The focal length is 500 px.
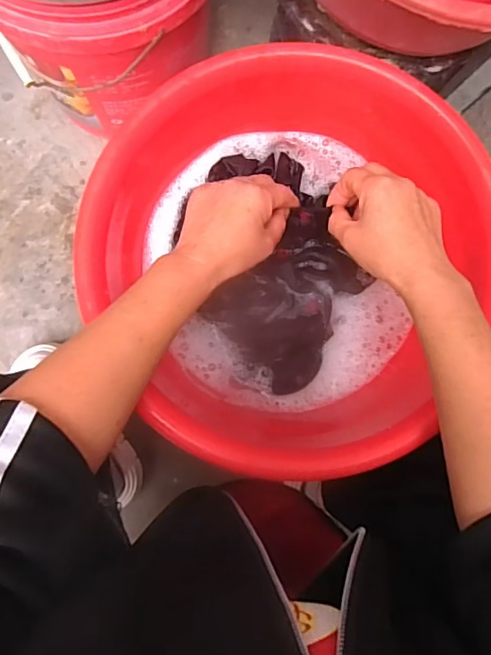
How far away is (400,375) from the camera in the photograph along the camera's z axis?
0.504 metres

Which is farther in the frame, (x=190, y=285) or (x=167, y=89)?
(x=167, y=89)

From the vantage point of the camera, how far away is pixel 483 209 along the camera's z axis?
42.0cm

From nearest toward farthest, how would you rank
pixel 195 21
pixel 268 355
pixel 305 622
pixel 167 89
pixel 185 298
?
pixel 305 622
pixel 185 298
pixel 167 89
pixel 268 355
pixel 195 21

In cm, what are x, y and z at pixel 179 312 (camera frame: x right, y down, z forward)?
(-4.8, -1.2, 37.2)

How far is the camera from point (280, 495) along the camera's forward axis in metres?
0.499

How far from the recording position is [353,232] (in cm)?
38.5

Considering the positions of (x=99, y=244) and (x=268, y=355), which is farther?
(x=268, y=355)

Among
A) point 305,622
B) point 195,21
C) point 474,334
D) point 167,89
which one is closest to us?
point 305,622

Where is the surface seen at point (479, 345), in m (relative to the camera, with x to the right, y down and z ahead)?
(0.159, 0.011, 0.331)

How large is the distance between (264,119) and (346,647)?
17.64 inches

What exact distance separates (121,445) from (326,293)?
42.1 centimetres

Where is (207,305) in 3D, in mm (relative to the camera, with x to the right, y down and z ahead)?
(-38, -24, 509)

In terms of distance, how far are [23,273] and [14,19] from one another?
407 millimetres

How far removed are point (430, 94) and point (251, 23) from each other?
0.545m

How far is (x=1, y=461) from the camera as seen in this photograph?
0.890 ft

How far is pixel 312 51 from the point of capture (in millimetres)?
418

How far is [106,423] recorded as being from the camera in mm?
330

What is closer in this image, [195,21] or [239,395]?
[239,395]

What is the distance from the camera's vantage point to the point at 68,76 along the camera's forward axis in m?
0.577

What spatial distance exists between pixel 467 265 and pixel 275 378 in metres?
0.214

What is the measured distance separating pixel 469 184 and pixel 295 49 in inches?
7.76

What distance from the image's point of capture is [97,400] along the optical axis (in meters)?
0.325
